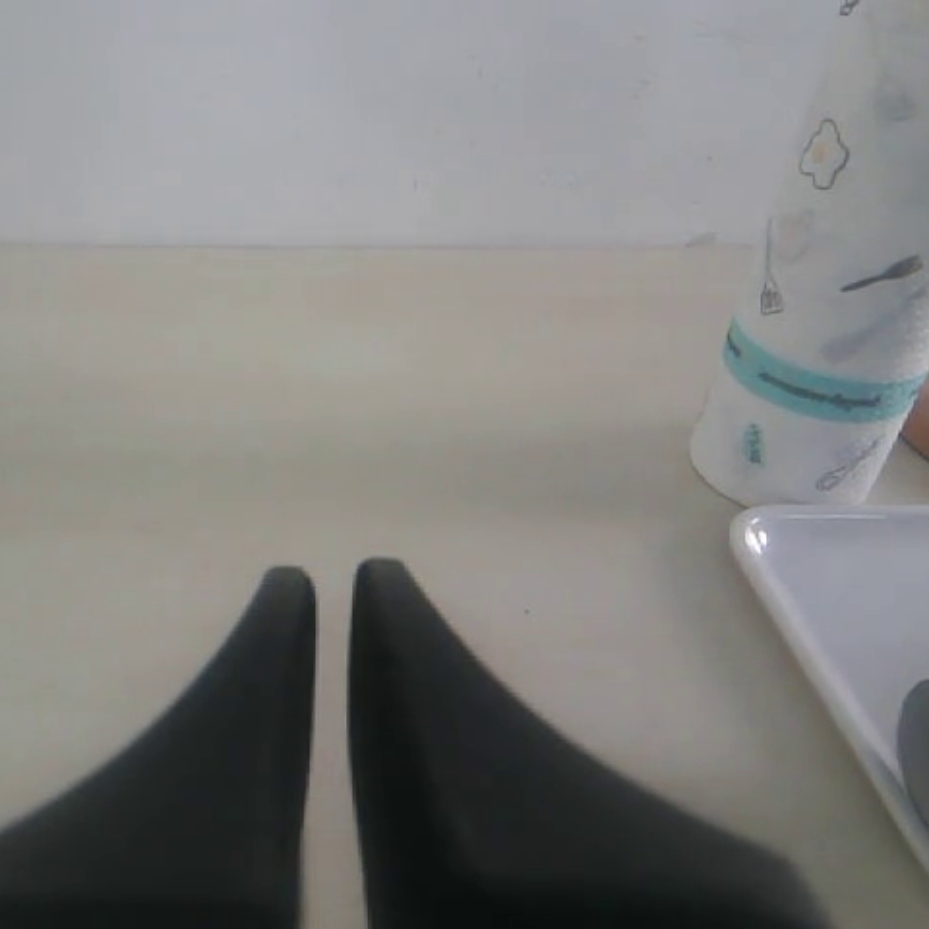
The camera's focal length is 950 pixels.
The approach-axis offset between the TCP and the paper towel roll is 11 inches.
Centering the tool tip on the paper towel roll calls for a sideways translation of 8 inches to the right.
